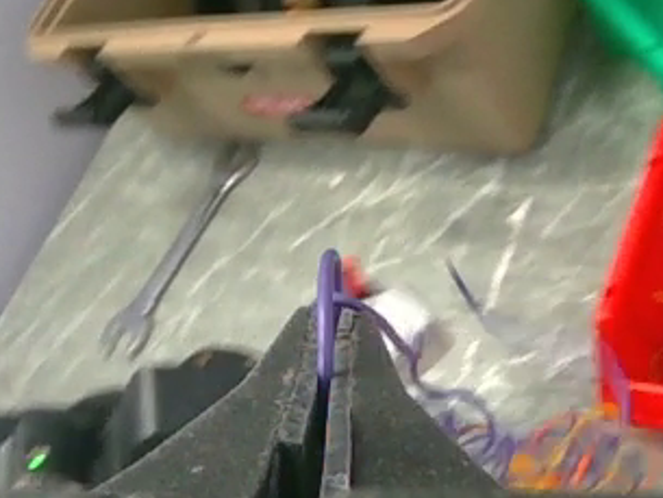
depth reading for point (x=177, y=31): 70.7 centimetres.
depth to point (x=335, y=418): 9.7 centimetres.
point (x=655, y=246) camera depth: 54.8 centimetres.
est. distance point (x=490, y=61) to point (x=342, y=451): 56.2 centimetres.
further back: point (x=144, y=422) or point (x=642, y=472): Point (x=642, y=472).
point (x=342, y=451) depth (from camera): 8.7 centimetres.
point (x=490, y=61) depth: 62.1 centimetres.
